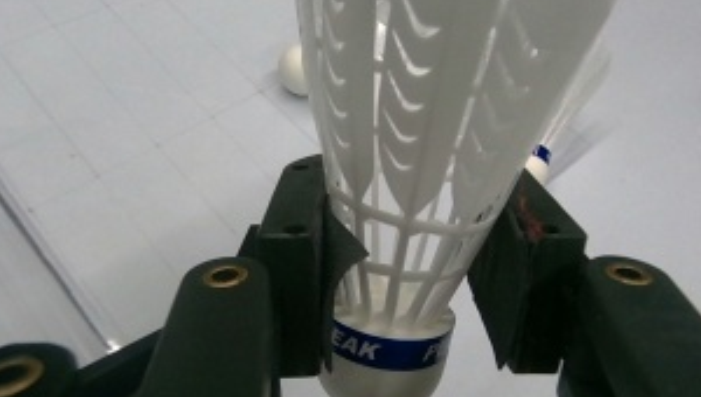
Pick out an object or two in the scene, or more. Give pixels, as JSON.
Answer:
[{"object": "cork", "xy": [293, 68]}, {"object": "shuttle", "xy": [410, 183]}]

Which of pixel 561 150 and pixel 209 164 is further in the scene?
pixel 561 150

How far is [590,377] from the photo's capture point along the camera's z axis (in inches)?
2.87

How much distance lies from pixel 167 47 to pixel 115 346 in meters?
0.165

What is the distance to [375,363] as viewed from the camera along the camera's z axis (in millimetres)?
92

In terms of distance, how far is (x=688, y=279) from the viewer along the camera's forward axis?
233 millimetres

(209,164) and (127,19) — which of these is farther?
(127,19)

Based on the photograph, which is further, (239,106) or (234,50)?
(234,50)

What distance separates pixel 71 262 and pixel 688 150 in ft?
1.043

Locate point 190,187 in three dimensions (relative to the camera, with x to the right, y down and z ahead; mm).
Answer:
(-73, -4, 236)

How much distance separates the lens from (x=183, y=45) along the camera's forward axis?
28.6cm

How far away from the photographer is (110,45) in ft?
0.922

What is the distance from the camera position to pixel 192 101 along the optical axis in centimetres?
26.5

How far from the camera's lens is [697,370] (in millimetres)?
56

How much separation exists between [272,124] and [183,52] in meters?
0.069

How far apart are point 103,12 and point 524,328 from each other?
29.6 cm

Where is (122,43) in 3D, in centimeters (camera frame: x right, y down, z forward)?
(-12.2, -8.3, 28.3)

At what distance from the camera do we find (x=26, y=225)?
0.218 meters
